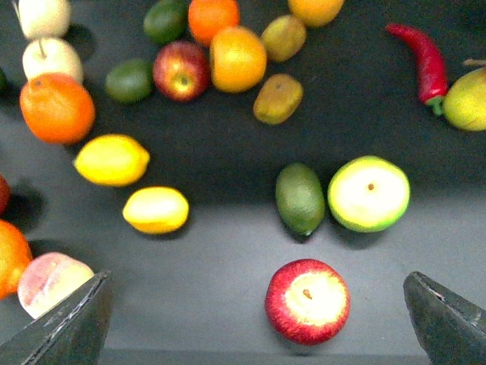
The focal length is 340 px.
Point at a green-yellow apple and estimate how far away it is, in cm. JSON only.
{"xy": [368, 193], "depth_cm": 34.5}
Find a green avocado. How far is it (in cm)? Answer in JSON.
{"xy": [298, 198], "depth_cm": 37.2}
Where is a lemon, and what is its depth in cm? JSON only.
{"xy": [111, 160], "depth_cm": 42.1}
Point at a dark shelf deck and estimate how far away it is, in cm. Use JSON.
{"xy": [212, 280], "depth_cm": 39.4}
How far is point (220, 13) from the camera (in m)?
0.487
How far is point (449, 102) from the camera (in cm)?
40.5
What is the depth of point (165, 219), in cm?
40.1
